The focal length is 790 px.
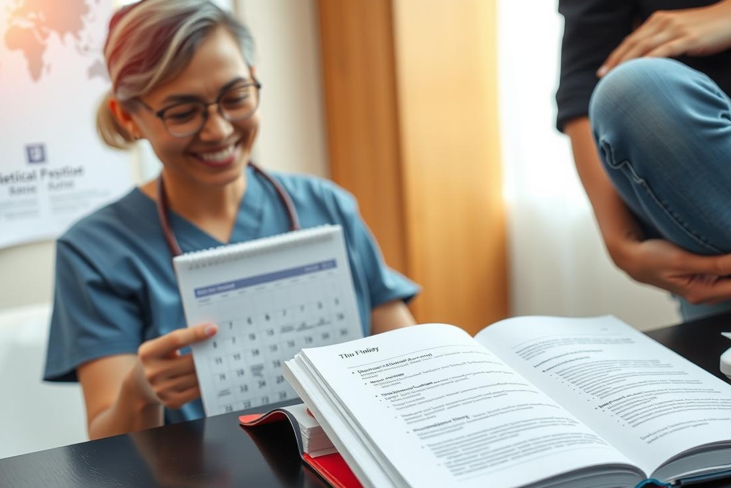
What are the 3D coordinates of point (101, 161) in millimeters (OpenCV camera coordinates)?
(-675, -210, 2017)

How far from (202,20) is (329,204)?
1.08ft

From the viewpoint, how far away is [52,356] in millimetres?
1066

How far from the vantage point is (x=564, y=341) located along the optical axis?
26.5 inches

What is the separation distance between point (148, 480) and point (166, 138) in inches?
24.4

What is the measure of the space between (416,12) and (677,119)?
1.47m

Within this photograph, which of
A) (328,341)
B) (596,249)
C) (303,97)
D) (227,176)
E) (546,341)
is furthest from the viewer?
(303,97)

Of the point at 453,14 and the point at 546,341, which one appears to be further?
the point at 453,14

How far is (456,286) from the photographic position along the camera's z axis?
2.22 m

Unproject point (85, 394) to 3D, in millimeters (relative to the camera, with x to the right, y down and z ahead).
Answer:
(-370, 198, 1038)

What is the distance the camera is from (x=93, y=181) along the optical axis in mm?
2007

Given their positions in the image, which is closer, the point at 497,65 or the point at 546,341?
the point at 546,341

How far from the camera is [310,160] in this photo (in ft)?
8.11

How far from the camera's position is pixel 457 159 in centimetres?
219

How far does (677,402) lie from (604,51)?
0.61 m

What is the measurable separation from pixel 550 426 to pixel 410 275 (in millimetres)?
1691

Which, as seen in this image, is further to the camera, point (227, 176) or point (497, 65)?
point (497, 65)

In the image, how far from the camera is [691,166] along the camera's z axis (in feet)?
2.49

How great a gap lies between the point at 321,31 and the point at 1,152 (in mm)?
1015

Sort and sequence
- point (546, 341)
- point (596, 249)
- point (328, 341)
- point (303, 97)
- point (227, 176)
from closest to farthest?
1. point (546, 341)
2. point (328, 341)
3. point (227, 176)
4. point (596, 249)
5. point (303, 97)

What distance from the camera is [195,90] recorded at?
1.07m

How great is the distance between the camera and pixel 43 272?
197cm

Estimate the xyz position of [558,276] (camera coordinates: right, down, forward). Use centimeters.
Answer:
(50, 9, 205)
